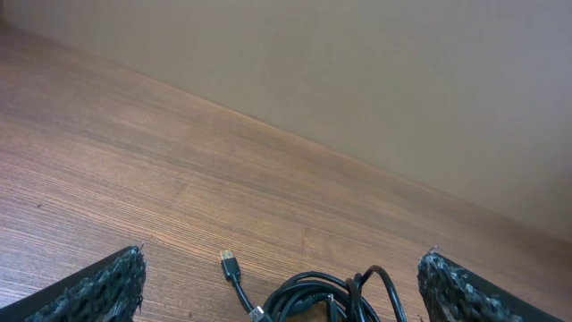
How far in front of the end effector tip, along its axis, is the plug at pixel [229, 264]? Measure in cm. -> About 13.9 centimetres.
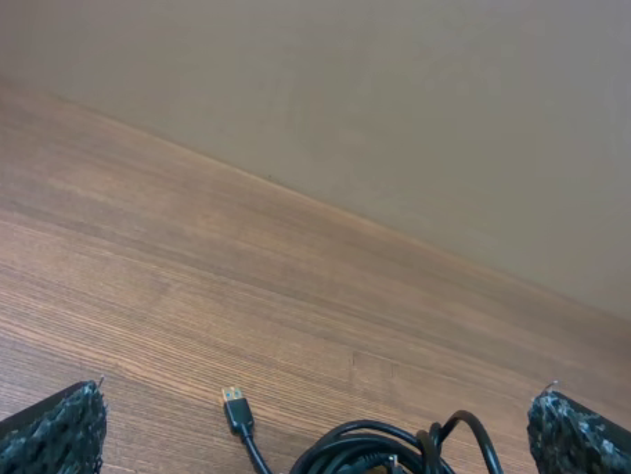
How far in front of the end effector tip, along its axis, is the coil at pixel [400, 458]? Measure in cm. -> About 11.6 centimetres.
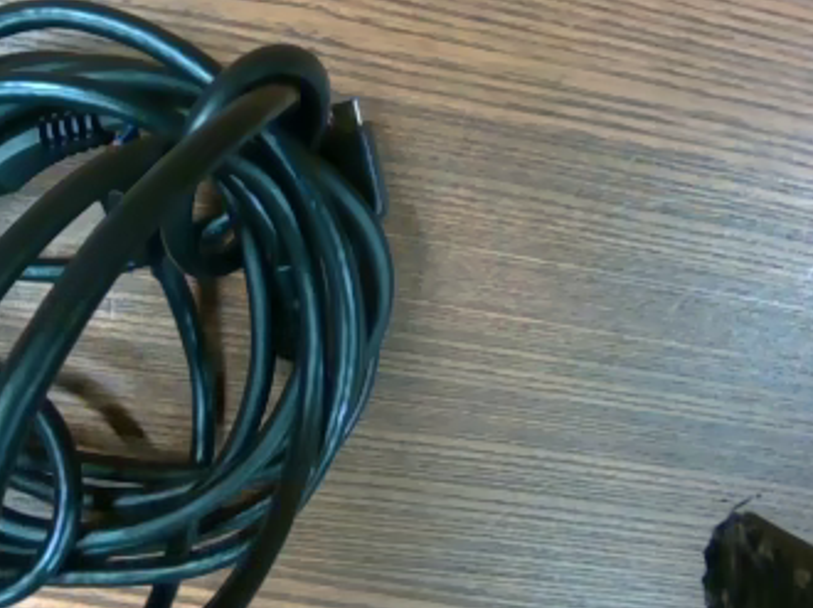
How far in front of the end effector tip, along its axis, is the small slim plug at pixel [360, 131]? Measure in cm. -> About 9.9 centimetres.
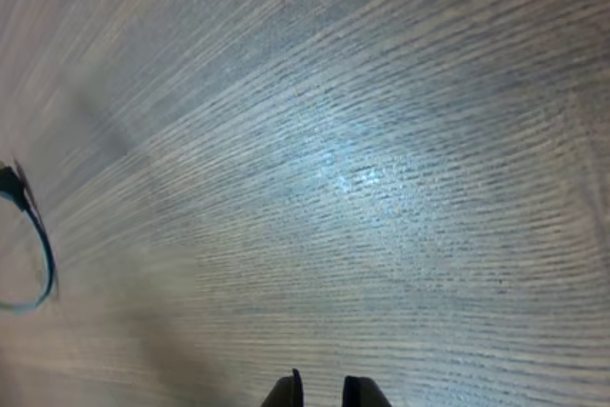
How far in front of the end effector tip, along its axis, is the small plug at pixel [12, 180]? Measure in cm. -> About 32.9 centimetres.
